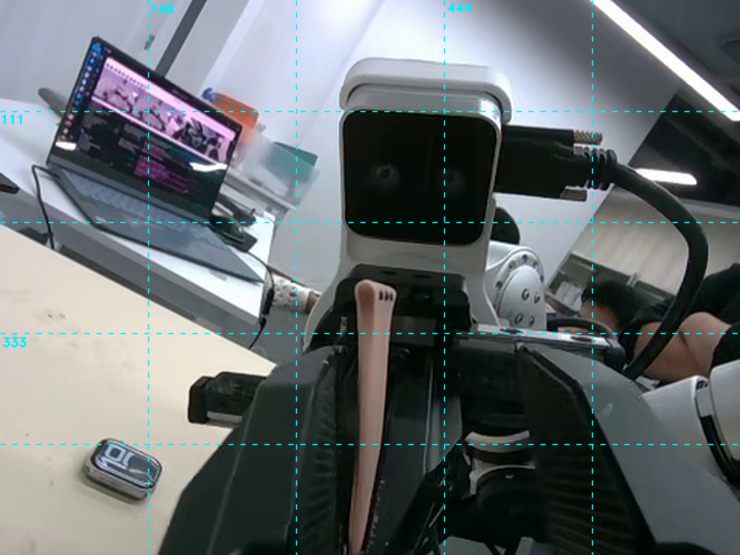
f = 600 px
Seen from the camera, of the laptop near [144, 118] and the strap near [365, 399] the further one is the laptop.
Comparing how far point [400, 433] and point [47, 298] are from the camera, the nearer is point [400, 433].
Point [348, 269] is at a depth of nineteen centimetres.
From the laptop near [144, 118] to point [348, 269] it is one hundred centimetres.
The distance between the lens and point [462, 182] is seventeen centimetres.
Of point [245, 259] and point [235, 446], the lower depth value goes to point [235, 446].
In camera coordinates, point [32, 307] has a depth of forty-seven centimetres.
